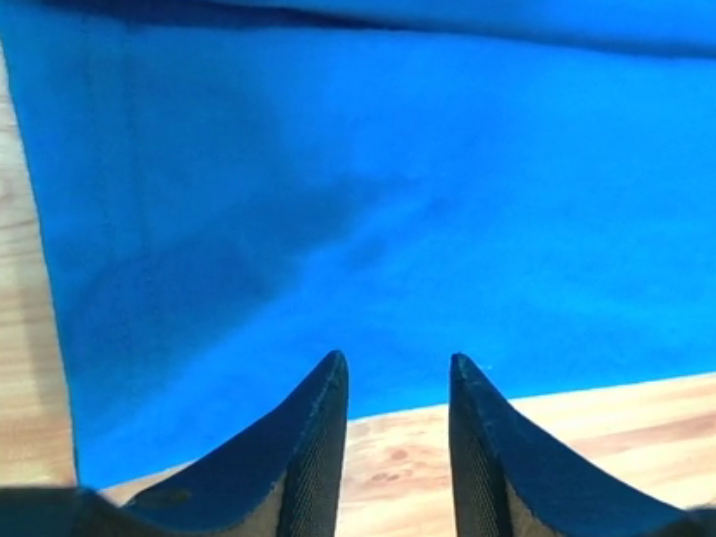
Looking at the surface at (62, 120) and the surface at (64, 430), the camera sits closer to the surface at (62, 120).
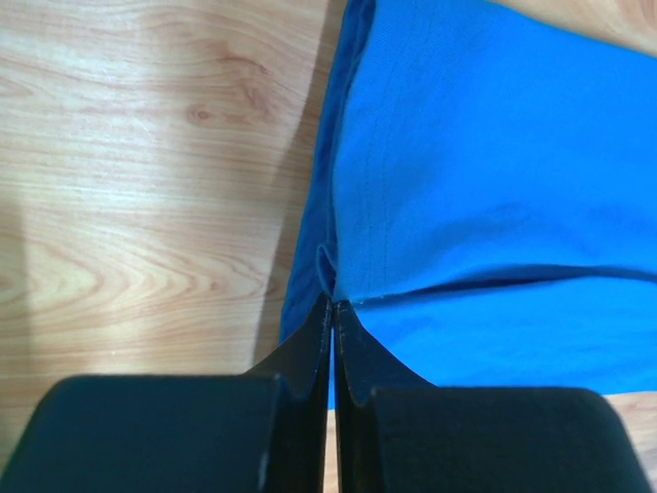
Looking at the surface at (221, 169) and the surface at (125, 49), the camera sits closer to the surface at (125, 49).
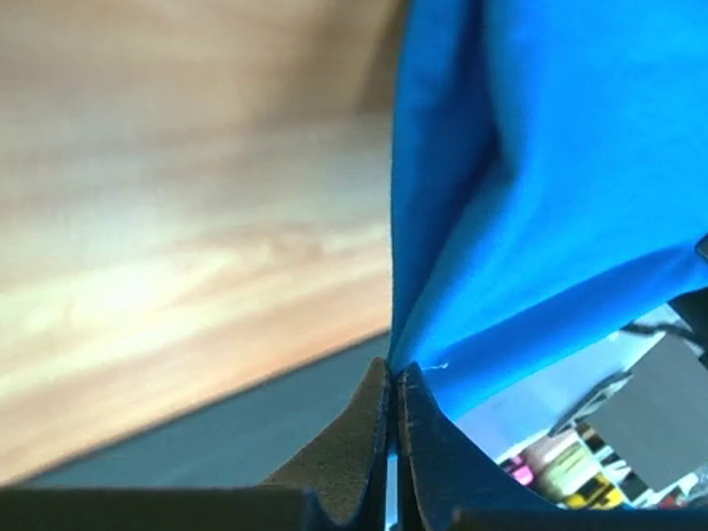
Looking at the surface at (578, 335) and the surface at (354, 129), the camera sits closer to the surface at (354, 129).
